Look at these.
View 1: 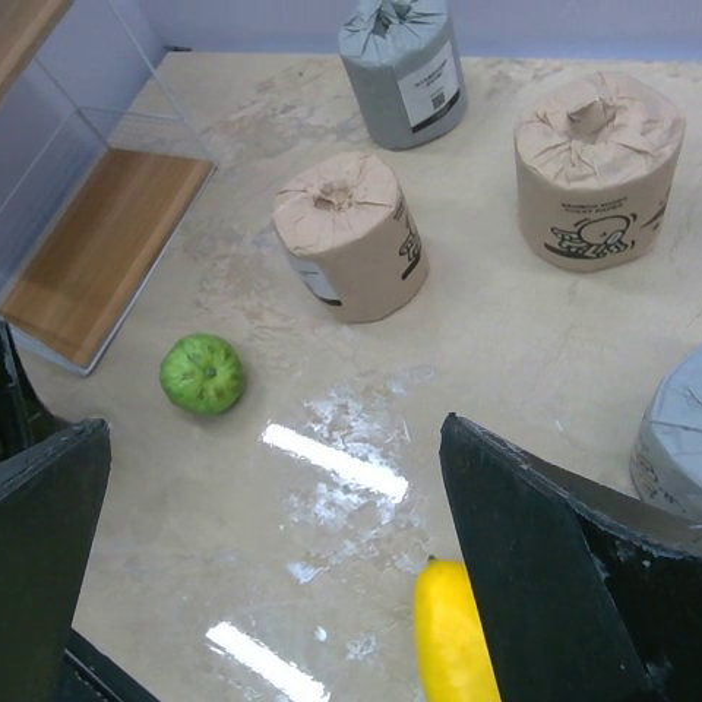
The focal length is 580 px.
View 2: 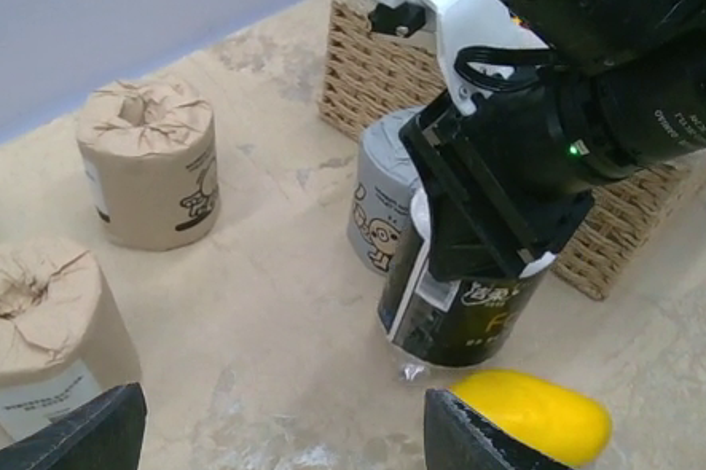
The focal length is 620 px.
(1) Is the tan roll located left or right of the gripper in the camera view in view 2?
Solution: left
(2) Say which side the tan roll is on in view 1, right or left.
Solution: right
